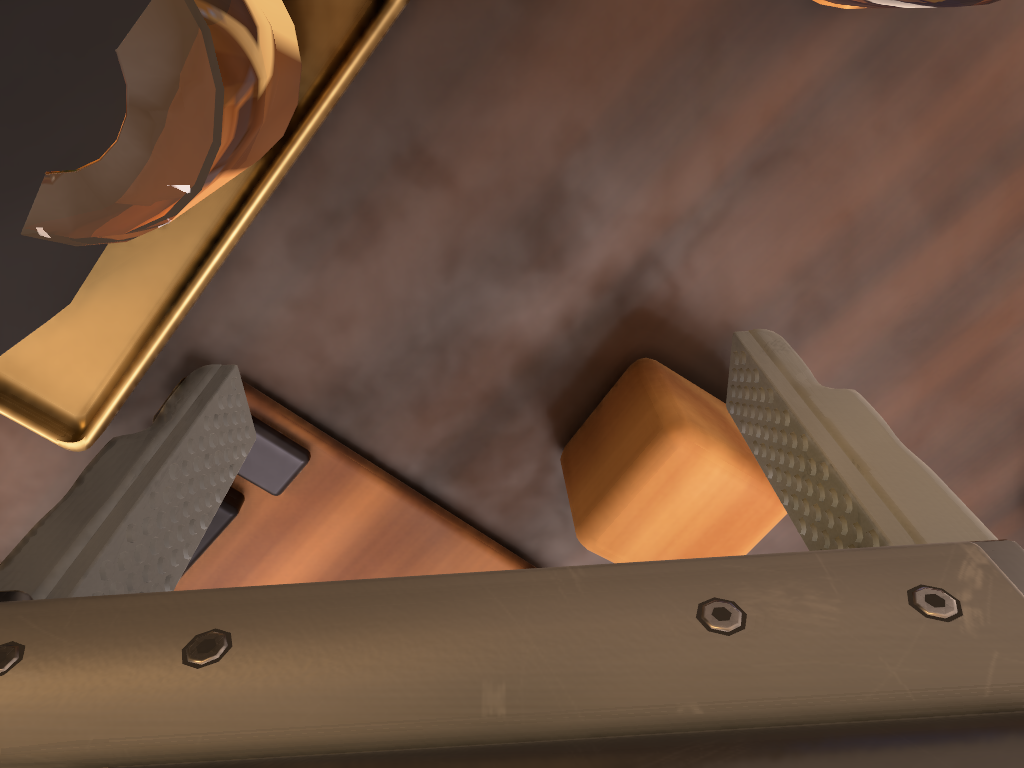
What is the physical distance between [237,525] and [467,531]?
95mm

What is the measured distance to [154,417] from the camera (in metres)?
0.260

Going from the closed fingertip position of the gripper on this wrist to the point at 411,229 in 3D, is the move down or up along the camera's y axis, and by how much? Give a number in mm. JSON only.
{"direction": "up", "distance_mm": 55}

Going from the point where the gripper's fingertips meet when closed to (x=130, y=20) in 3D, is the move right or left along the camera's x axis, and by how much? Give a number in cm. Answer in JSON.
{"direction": "left", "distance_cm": 6.3}

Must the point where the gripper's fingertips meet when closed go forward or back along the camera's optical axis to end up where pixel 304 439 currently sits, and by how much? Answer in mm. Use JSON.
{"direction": "forward", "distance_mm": 112}

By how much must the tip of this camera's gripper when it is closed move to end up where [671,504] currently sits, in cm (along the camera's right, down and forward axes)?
(5.9, 4.0, 7.4)

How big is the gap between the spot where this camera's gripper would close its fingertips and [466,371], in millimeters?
114

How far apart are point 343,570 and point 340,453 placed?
59 millimetres

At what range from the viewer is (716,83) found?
234 mm

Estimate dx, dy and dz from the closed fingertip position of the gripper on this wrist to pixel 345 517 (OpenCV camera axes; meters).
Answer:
(-0.063, 0.055, 0.130)

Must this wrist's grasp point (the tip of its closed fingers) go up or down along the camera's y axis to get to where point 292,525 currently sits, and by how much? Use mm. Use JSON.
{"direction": "down", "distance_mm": 58}

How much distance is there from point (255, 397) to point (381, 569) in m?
0.094

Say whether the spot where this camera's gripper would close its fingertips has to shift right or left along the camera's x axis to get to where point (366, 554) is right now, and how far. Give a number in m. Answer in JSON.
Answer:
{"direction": "left", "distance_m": 0.057}

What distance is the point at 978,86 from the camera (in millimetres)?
239

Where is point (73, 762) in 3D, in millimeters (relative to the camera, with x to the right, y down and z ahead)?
(-38, 33, 61)

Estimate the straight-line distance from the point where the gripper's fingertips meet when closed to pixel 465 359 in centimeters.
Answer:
11.2

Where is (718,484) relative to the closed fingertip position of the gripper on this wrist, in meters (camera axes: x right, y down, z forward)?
(0.074, 0.033, 0.071)

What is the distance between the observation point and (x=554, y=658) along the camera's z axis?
66mm

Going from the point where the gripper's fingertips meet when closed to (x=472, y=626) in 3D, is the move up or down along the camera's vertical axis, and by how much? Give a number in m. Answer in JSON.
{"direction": "down", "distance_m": 0.024}

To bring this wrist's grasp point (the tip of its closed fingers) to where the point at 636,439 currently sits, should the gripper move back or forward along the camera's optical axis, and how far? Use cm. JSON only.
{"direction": "forward", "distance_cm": 7.7}
